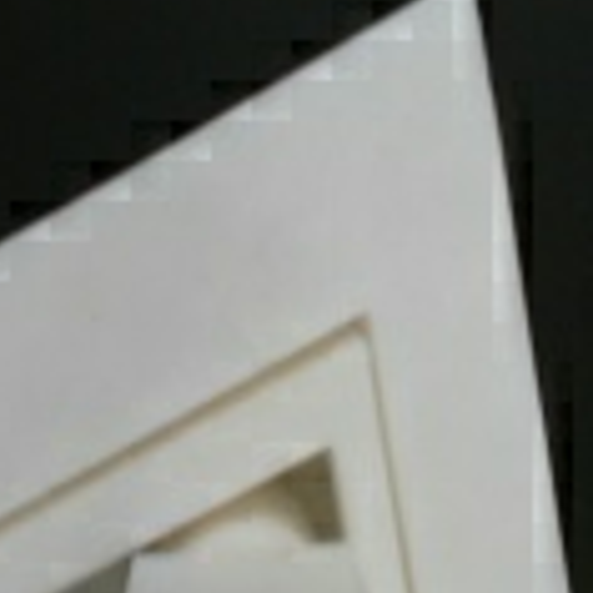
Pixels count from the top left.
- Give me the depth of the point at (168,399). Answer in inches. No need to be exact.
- Depth: 4 inches.
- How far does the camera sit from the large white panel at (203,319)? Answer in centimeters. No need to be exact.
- The large white panel at (203,319) sits about 11 centimeters away.
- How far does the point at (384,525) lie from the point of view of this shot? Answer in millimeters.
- Depth: 110 millimeters.
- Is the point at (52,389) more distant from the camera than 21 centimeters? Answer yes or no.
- No.
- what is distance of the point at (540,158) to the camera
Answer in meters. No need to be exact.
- Roughly 0.14 meters from the viewpoint.
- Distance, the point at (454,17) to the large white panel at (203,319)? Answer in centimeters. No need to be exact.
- Straight line: 4 centimeters.
